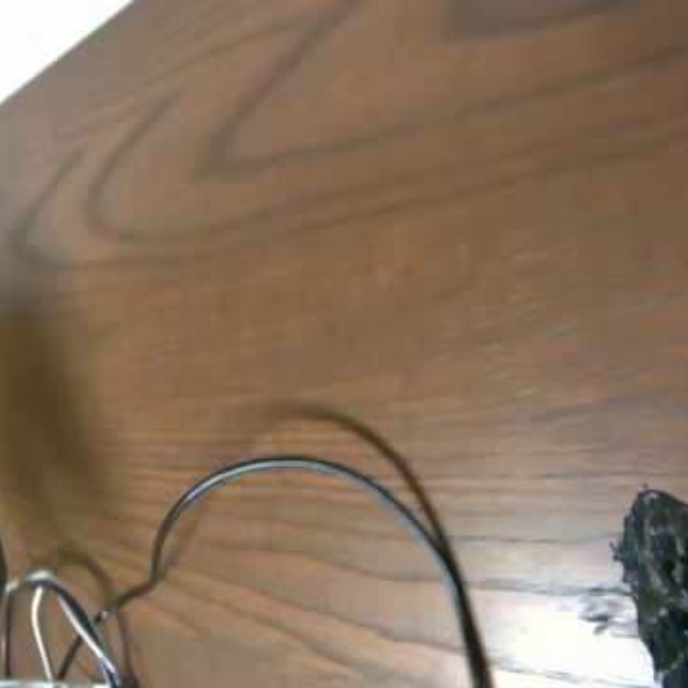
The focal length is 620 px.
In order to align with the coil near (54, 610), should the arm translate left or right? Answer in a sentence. Aligning the TCP with the coil near (54, 610) requires a shift to the left.
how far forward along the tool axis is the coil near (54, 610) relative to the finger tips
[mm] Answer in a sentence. In the pointing direction, the distance still to close between the jaws and the coil near (54, 610) is 239 millimetres.
